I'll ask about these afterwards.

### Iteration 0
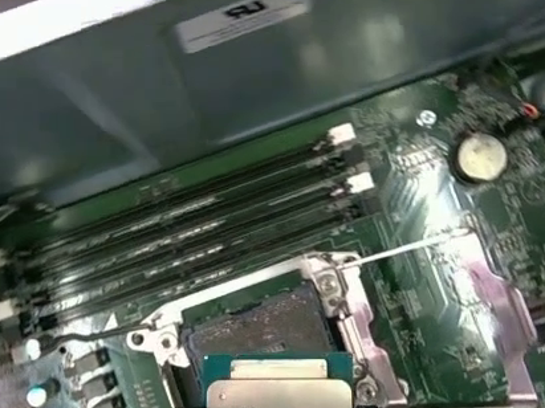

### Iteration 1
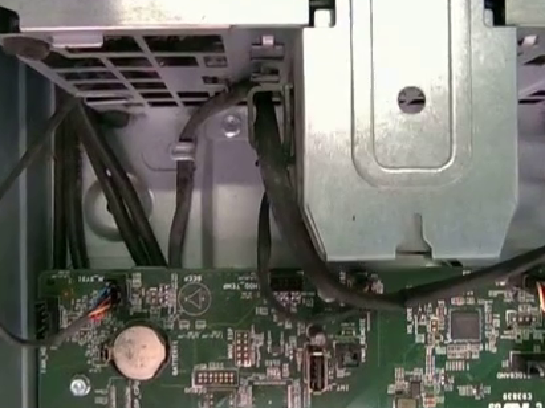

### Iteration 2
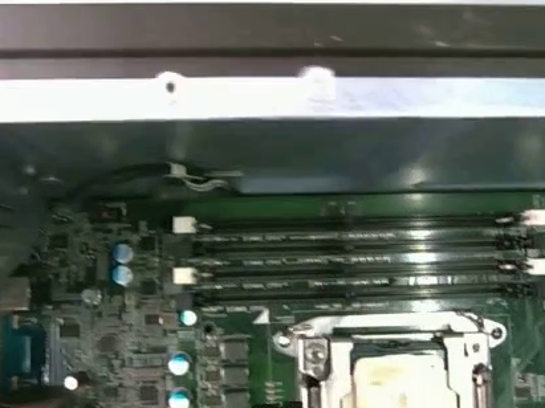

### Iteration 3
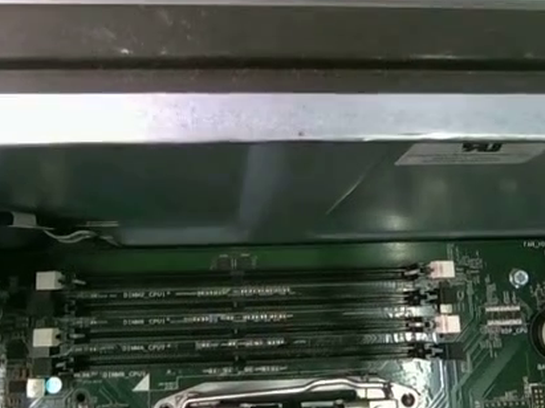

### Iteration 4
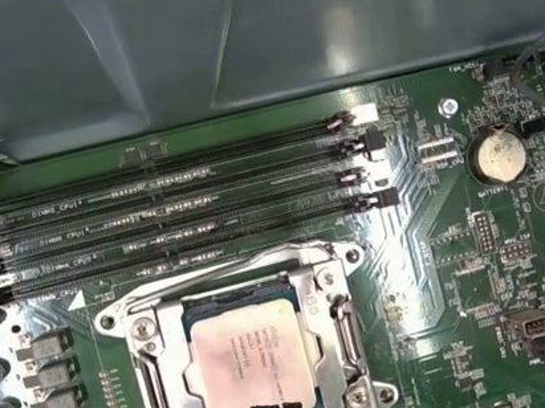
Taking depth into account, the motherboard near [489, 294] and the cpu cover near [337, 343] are seven centimetres apart.
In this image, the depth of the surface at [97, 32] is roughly ten centimetres.
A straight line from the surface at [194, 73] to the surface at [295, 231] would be eight centimetres long.
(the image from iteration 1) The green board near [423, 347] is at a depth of twenty centimetres.
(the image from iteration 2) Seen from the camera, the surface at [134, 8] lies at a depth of eight centimetres.
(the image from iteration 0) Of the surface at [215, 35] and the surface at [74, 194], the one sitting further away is the surface at [74, 194].
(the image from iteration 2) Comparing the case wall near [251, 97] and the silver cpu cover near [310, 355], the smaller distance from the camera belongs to the case wall.
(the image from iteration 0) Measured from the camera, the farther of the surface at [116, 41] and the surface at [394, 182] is the surface at [394, 182].
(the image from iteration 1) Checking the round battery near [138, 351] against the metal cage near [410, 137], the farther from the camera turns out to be the round battery.
